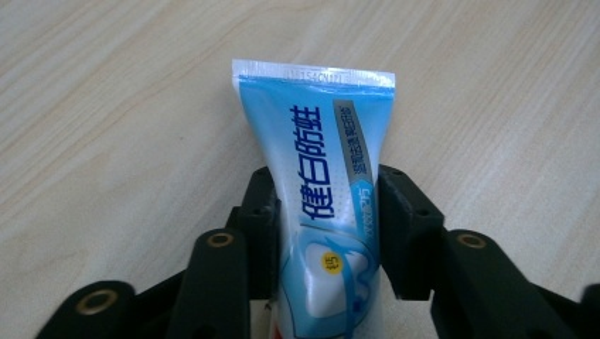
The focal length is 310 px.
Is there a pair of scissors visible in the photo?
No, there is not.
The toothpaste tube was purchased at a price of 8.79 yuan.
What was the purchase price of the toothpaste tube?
The toothpaste tube was purchased for 8.79 yuan.
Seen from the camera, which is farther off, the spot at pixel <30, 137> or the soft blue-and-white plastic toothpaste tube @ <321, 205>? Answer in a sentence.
The spot at pixel <30, 137> is more distant.
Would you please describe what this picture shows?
A black robotic gripper is positioned around a blue-and-white toothpaste tube with Chinese lettering, above a light wood-grain surface.
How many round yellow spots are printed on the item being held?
One.
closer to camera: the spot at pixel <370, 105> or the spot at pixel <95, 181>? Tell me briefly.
Closer: the spot at pixel <370, 105>
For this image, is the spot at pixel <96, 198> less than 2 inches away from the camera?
No.
